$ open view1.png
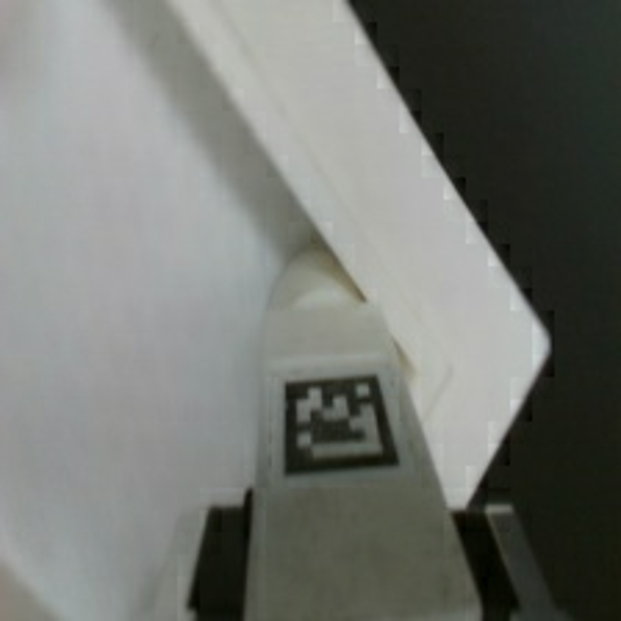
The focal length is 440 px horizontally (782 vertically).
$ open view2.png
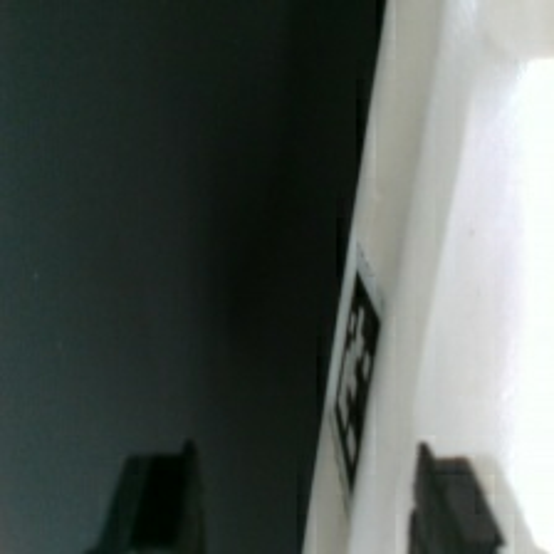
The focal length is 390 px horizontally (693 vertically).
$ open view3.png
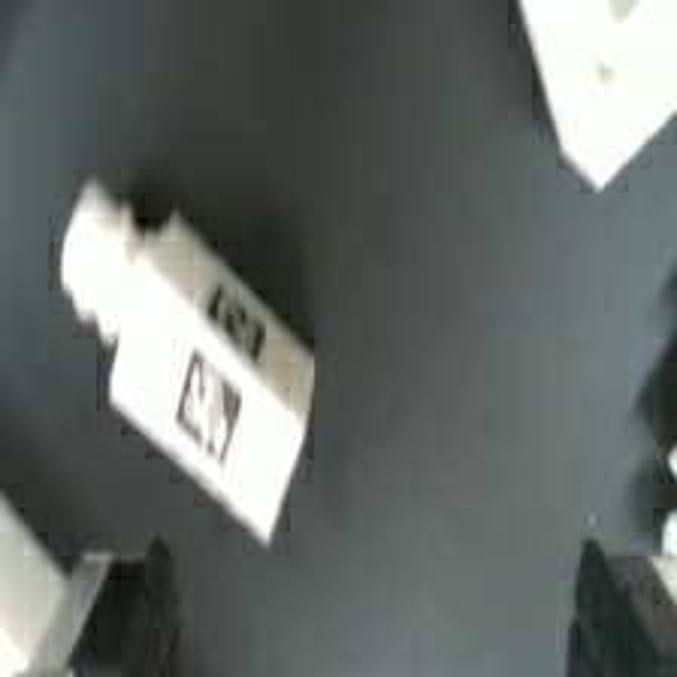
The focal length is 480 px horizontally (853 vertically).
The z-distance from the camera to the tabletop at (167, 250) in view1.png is 139 mm.
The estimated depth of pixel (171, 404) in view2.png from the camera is 100 mm.
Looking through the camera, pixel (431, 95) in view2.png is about 88 mm away.
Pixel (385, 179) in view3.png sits 176 mm from the camera.
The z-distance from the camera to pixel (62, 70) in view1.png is 128 mm.
